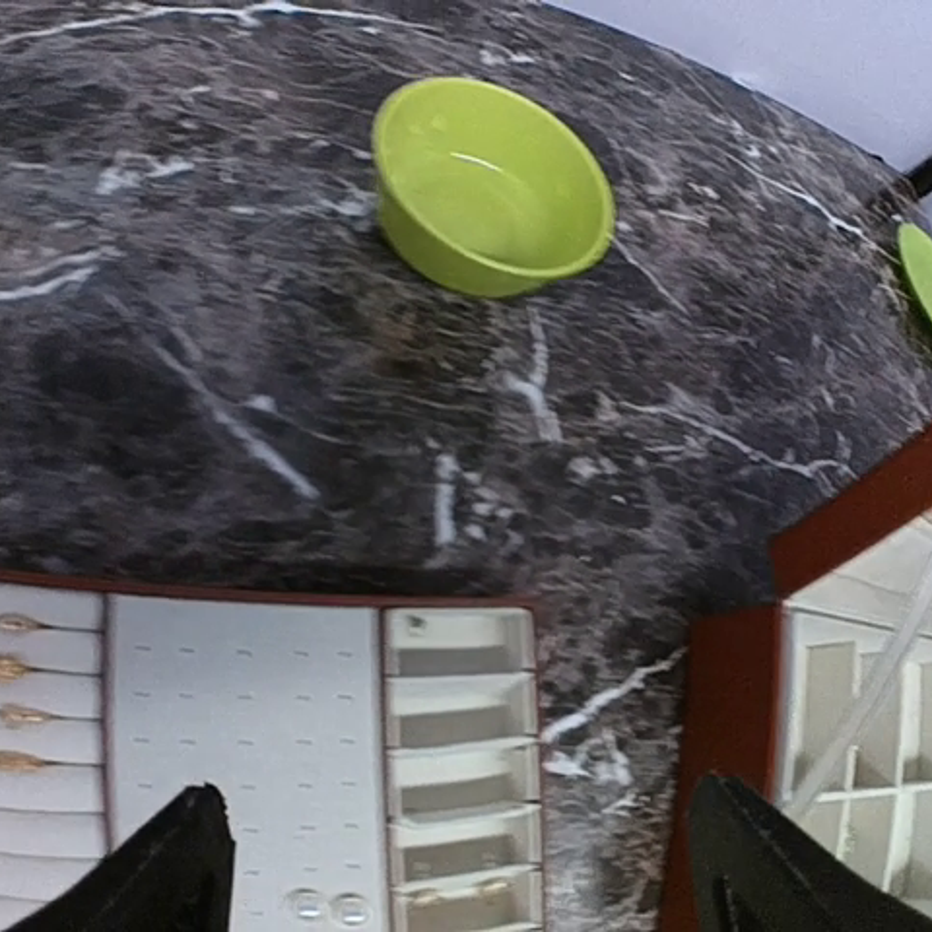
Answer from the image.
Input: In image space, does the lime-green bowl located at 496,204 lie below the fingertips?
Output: no
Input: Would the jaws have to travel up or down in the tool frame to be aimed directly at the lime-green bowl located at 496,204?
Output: up
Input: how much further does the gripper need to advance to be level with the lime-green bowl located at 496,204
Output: 27.6 cm
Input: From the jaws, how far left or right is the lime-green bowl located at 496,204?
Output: right: 2.0 cm
